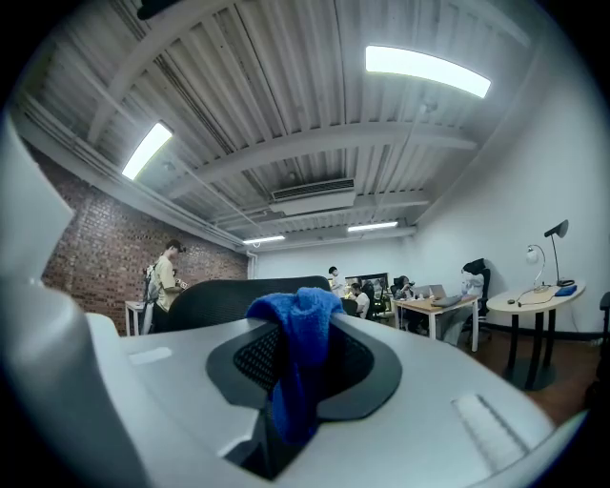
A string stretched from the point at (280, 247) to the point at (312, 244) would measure 1.03 metres.
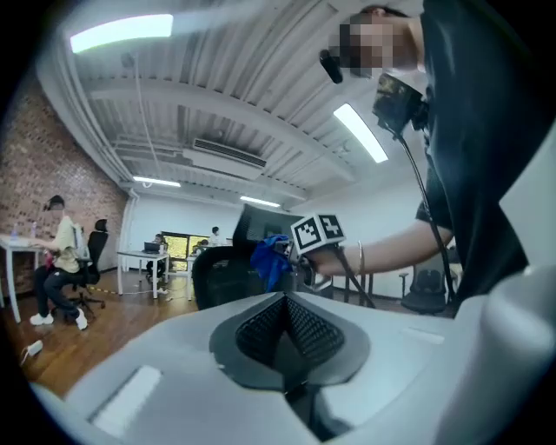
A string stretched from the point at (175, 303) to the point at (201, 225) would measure 2.89 metres.
